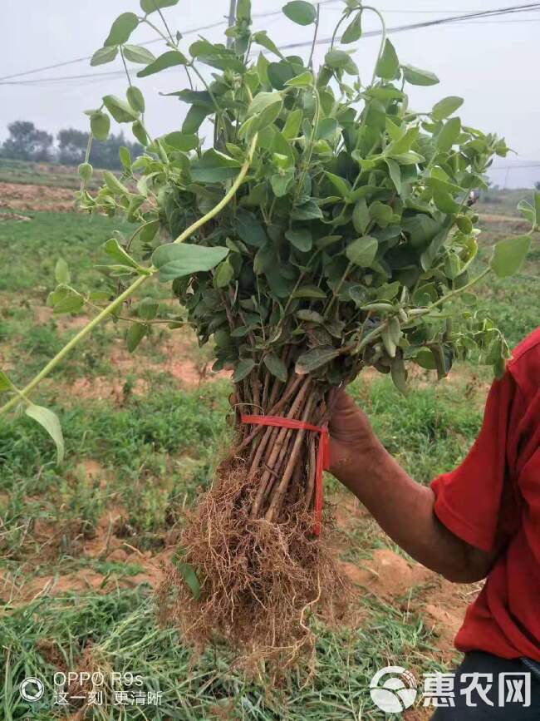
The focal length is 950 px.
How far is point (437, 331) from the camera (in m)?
0.961
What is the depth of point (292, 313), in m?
0.957
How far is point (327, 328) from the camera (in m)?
0.944
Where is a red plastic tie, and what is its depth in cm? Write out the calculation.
Location: (319, 456)
Edge pixels: (280, 416), (320, 534)
Apparent size = sqrt((320 - 280)^2 + (534 - 416)^2) = 125 px
Actual size ≈ 13.0 cm
Depth = focal length * actual size / apparent size = 950 * 13.0 / 125 = 98.8 cm
